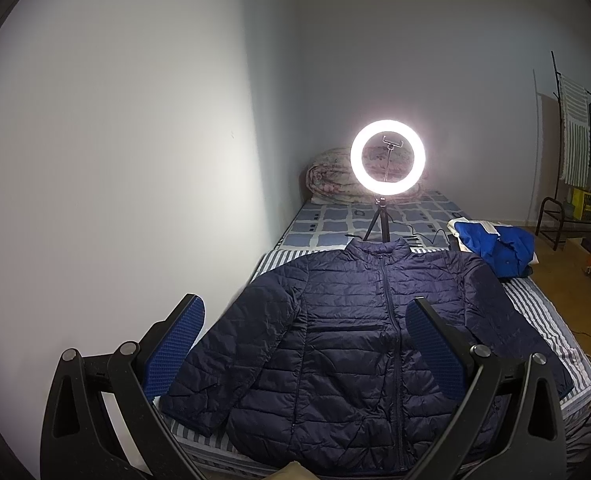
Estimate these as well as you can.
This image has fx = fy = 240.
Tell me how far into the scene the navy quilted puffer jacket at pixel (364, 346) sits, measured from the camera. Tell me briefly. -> Approximately 44.8 centimeters.
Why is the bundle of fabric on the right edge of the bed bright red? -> The bundle there is actually bright blue, not red.
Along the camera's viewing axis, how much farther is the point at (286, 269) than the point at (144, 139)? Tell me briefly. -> Close to 43.8 centimeters.
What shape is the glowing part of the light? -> A round ring
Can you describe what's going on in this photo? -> A dark puffer jacket is spread out on a bed in a plain, pale-walled room, with two gripper fingers reaching in from the bottom of the view. Behind it, a lit ring light stands on a small tripod in front of some rolled-up bedding. A bright blue item lies on the right side of the bed, near a dark metal rack with a striped cloth hanging on it.
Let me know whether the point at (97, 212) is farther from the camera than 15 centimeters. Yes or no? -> yes
